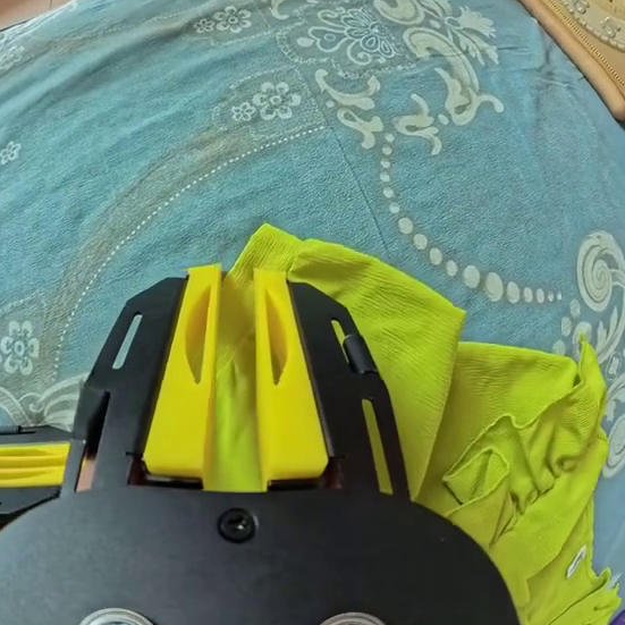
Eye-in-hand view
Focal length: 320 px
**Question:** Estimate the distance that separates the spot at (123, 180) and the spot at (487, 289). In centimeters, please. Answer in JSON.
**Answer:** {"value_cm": 31.9}

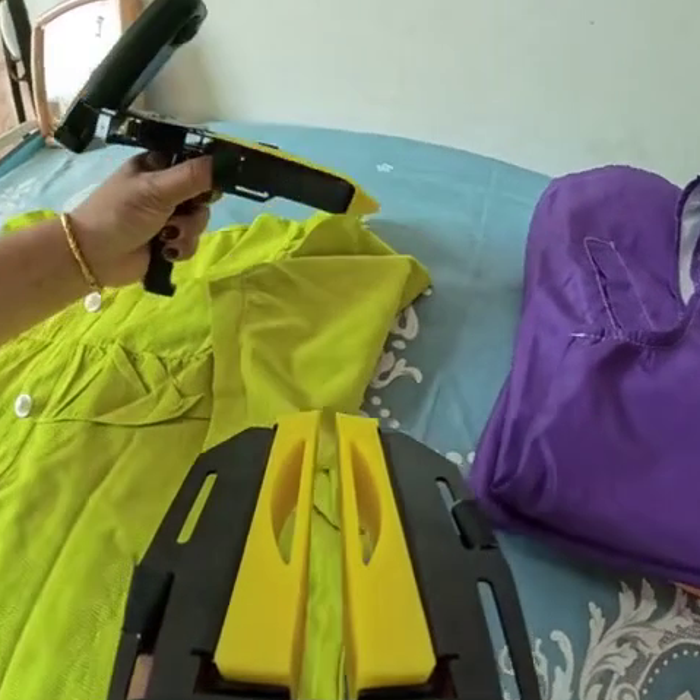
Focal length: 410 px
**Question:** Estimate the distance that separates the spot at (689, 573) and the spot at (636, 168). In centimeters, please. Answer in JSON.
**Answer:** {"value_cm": 44.8}

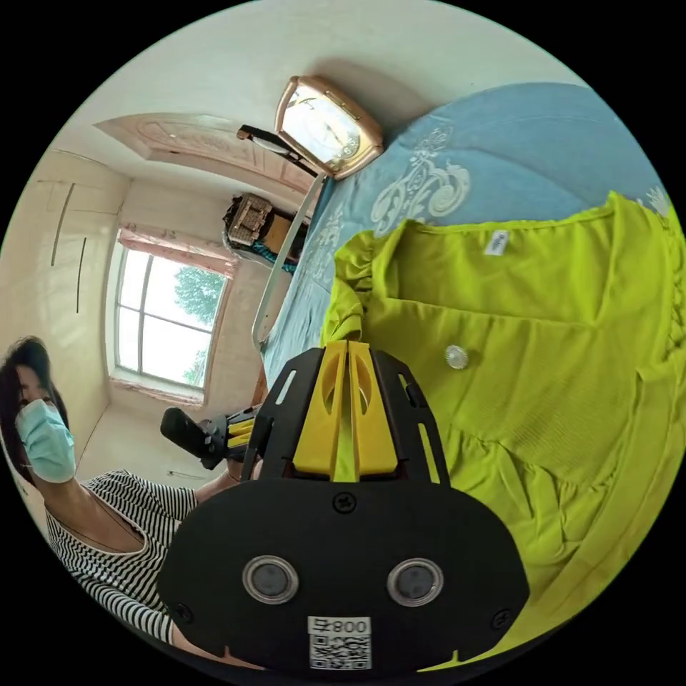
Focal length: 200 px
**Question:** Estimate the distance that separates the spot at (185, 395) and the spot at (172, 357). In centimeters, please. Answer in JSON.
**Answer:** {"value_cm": 85.4}

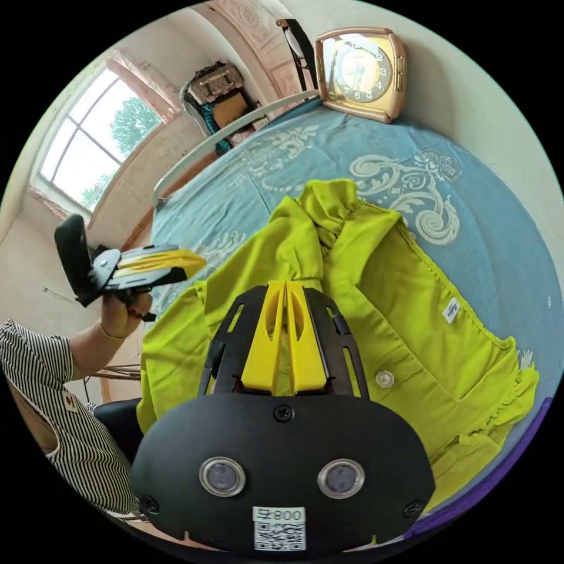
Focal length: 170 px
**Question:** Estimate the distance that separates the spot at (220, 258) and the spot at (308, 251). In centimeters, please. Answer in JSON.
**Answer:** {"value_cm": 21.9}

